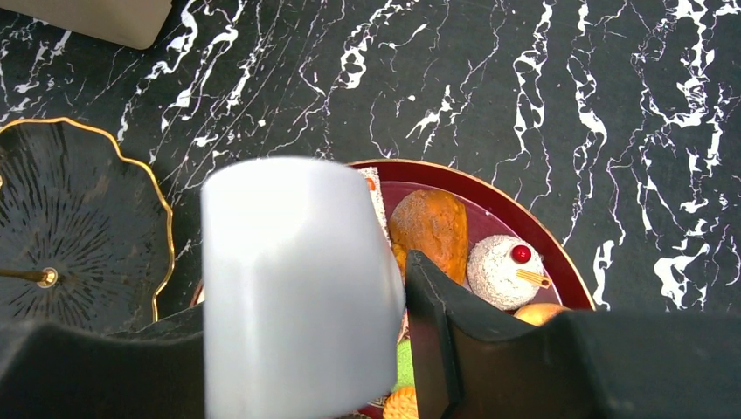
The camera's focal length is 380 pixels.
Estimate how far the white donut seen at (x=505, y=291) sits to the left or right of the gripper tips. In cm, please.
Compared with the fingertips, the white donut seen at (x=505, y=291) sits off to the side by 10.3 centimetres right.
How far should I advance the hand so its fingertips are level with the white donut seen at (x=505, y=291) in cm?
The approach-axis offset between the TCP and the white donut seen at (x=505, y=291) is 4.5 centimetres.
